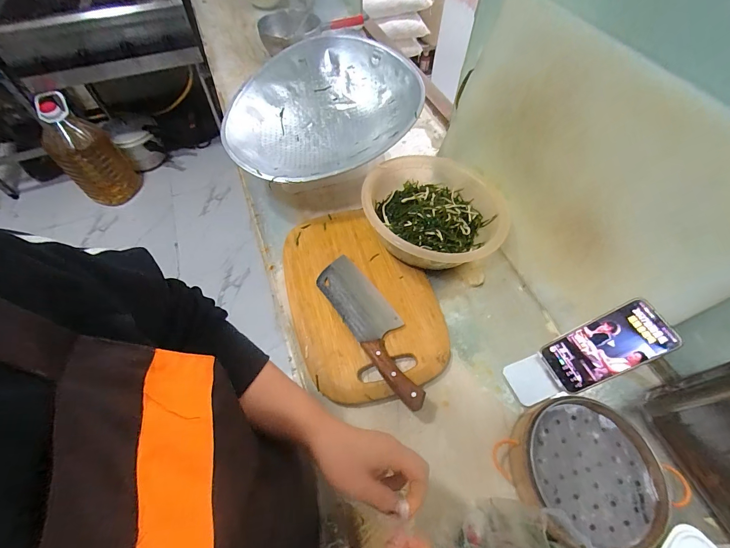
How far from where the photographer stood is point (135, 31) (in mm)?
1735

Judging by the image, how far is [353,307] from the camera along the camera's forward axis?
22.02 inches

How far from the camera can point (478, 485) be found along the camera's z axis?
17.72 inches

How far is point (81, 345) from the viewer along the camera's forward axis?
0.186 meters

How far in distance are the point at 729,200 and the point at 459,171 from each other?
0.396 meters

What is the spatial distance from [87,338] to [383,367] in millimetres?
374

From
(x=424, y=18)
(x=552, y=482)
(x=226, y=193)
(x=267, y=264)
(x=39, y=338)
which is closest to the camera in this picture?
(x=39, y=338)

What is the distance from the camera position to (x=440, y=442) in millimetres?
477

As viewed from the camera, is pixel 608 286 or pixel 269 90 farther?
pixel 269 90

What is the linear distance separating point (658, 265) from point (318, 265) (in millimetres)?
492

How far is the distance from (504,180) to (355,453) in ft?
1.731

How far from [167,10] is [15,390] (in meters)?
2.066

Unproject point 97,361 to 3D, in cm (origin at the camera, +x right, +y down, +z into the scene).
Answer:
(-15.2, 5.0, 19.0)

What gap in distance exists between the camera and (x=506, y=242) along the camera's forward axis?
0.629 metres

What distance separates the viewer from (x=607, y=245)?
1.573 feet

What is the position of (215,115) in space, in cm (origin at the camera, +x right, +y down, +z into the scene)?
(-80.9, -85.7, 181.7)

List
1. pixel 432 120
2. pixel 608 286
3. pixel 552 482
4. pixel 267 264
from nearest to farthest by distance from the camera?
pixel 552 482 → pixel 608 286 → pixel 267 264 → pixel 432 120

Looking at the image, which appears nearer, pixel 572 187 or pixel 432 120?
pixel 572 187

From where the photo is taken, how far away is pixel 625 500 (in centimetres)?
41.1

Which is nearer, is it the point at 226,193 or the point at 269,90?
the point at 269,90

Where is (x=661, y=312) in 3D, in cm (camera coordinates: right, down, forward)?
(37.4, 4.9, 42.2)

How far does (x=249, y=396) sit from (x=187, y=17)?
193.1 centimetres

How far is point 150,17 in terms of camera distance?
1.686 metres
